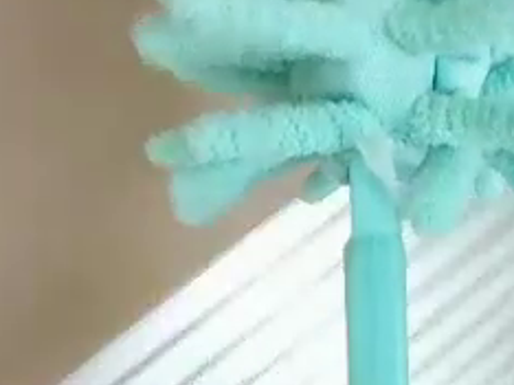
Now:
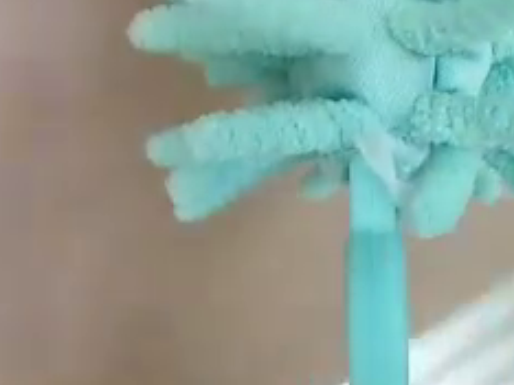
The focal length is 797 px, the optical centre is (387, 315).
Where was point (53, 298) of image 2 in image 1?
out of view
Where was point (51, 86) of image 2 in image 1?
out of view
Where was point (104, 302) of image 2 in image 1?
[45, 152]
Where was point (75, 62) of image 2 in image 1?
out of view
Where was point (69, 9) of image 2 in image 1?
out of view
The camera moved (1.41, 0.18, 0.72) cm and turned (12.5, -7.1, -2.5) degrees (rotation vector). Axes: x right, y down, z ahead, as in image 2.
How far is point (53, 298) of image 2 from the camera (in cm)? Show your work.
Same point in image 1: out of view, so can't triangulate
Depth by eye: about 25.3 cm
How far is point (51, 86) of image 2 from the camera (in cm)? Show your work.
Same point in image 1: out of view, so can't triangulate
Depth by eye: about 23.4 cm
